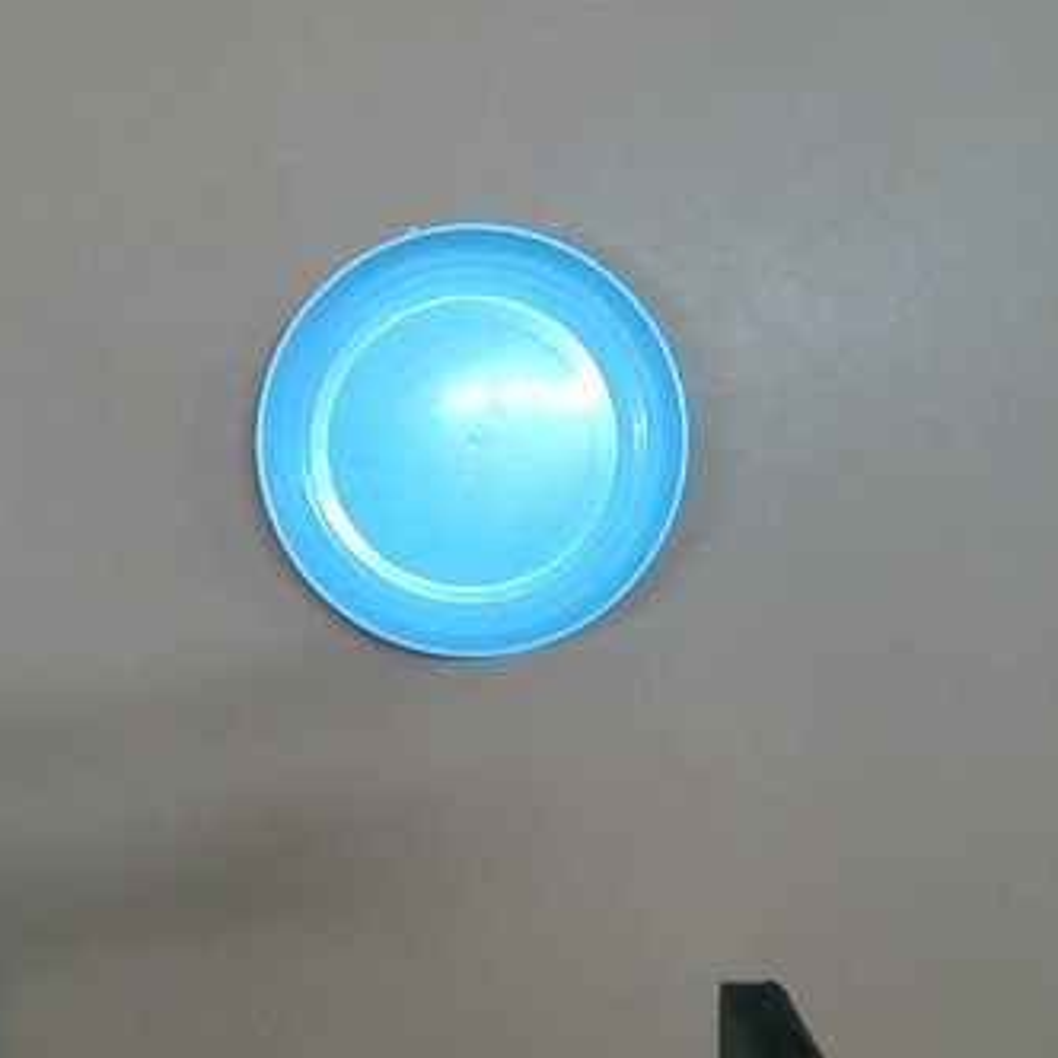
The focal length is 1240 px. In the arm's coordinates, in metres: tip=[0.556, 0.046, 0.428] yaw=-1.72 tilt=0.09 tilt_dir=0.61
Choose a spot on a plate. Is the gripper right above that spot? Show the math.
Plate: pixel (470, 441)
Where the gripper would land: (461, 637)
Error right in the picture ≈ 0.004 m
Error up in the picture ≈ 0.092 m
Picture right, in the arm's axes = (cos(yaw), sin(yaw)) = (cos(-1.72), sin(-1.72)) = (-0.149, -0.989)
Picture up, in the arm's axes = (-sin(yaw), cos(yaw)) = (0.989, -0.149)
Move = error right × picture right + error up × picture up = 0.004 × (-0.149, -0.989) + 0.092 × (0.989, -0.149) = (0.090, -0.018) m
New position = tip + move = (0.556, 0.046) + (0.090, -0.018) = (0.646, 0.028) m
Length of the move = √(0.090² + (-0.018)²) = 0.092 m
Lined up (within 0.02 m)? 0.092 ≥ 0.02, so no
